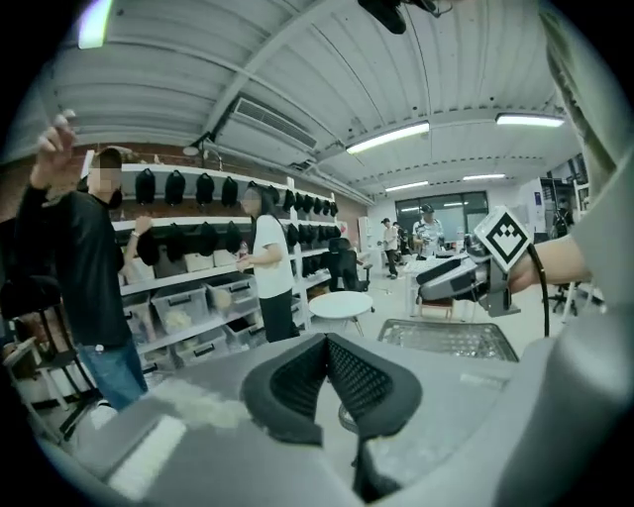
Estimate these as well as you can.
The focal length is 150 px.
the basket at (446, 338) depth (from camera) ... 0.53m
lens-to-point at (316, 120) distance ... 1.41m
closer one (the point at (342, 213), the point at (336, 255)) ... the point at (336, 255)
